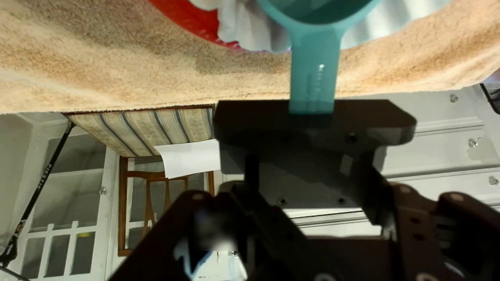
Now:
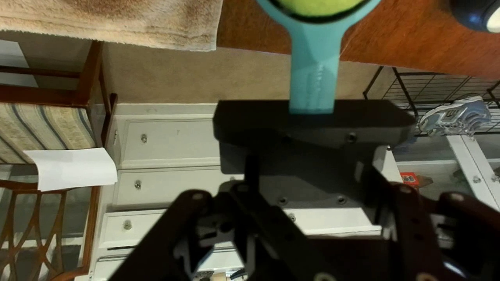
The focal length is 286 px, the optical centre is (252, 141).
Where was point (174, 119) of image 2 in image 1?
hidden
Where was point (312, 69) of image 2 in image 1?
moved
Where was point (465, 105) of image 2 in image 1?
out of view
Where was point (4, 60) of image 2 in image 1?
hidden
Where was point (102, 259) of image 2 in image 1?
hidden
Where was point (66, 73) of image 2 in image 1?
hidden
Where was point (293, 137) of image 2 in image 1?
moved
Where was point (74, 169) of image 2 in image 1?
[193, 158]
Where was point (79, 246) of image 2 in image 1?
hidden
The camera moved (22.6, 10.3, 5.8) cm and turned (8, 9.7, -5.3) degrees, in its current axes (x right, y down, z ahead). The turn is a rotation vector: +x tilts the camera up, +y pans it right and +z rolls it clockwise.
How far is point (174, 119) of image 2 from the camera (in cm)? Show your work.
Same point in image 1: hidden, so can't triangulate
Depth ≈ 148.6 cm
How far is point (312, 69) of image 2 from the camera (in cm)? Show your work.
Same point in image 1: it moved, so can't triangulate
Depth ≈ 13.2 cm
